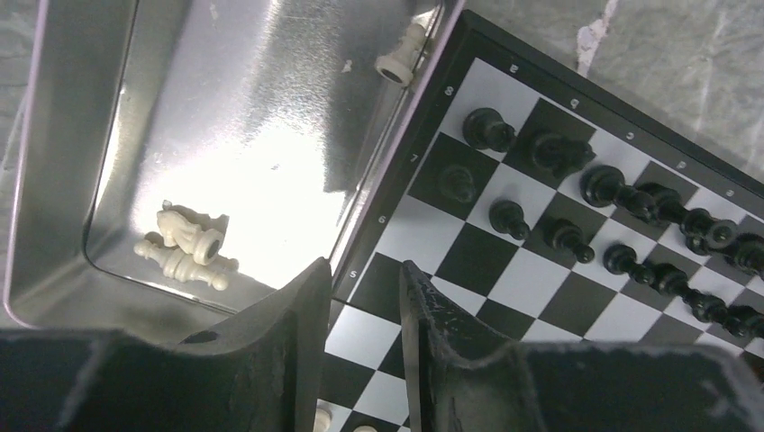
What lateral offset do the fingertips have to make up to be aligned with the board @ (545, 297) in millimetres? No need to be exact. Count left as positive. -91
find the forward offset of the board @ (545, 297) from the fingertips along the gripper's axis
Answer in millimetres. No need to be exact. 15
